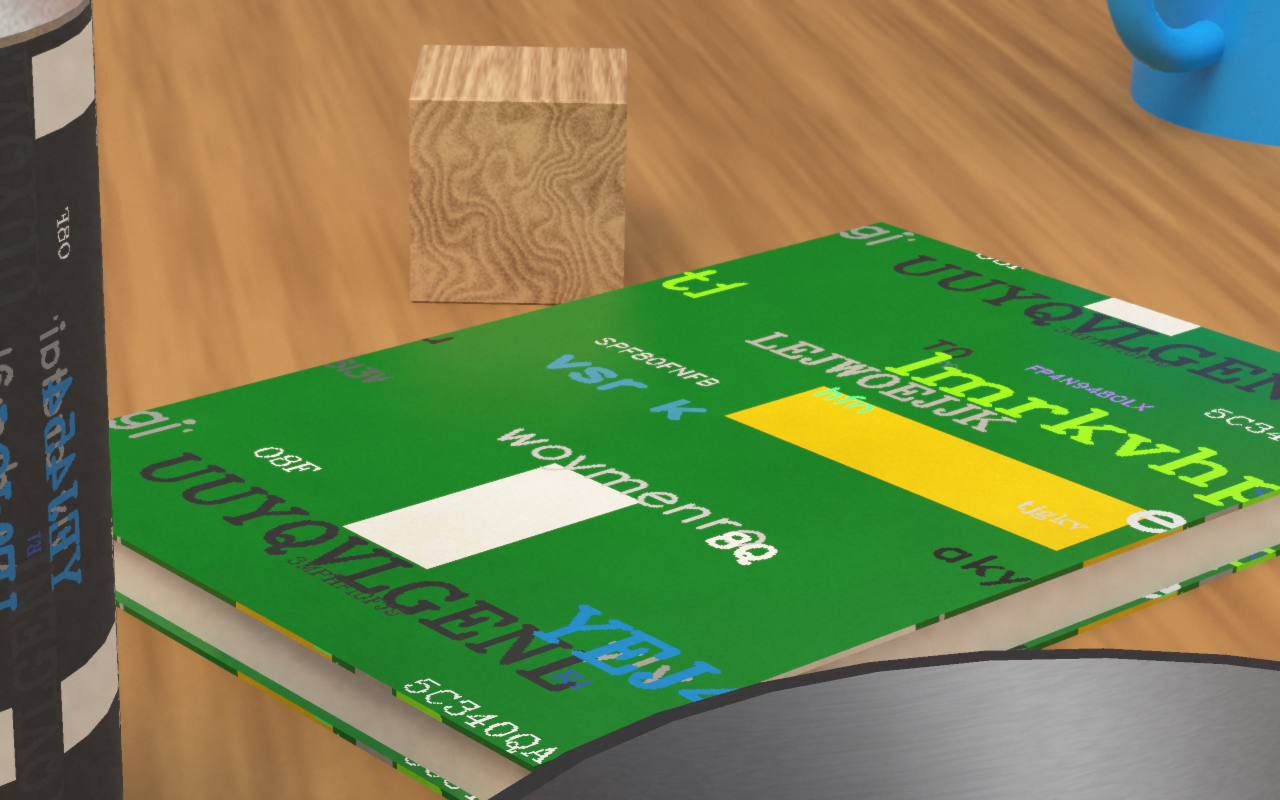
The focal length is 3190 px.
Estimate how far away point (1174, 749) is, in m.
0.396
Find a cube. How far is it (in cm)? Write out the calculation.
Location: (517, 174)
Endpoints: (409, 173), (625, 177)
Span in pixels = √((625 - 409)² + (177 - 173)²) = 216 px
Actual span ≈ 4.1 cm
Distance from the camera = focal length × actual span / span in pixels = 3190 × 4.1 / 216 = 60.6 cm
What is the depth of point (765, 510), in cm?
48.2
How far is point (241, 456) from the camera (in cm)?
49.9
